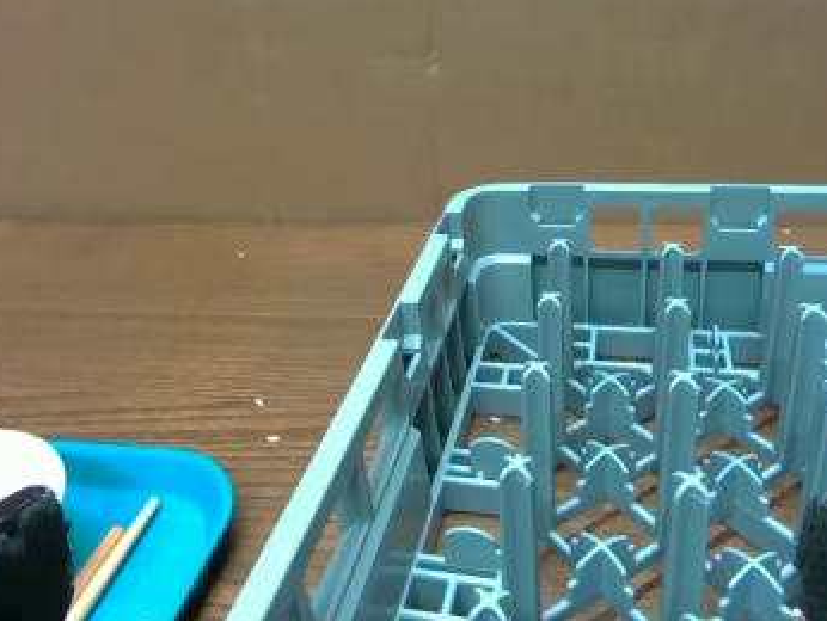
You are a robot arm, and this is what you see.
Query: Suppose the teal tray at (115, 474) gets nudged to the right in the picture; would it end up more centred?
Result: yes
Query: Where, right or left, would the teal tray at (115, 474) be in a left-right mirrored copy of the picture?
Result: right
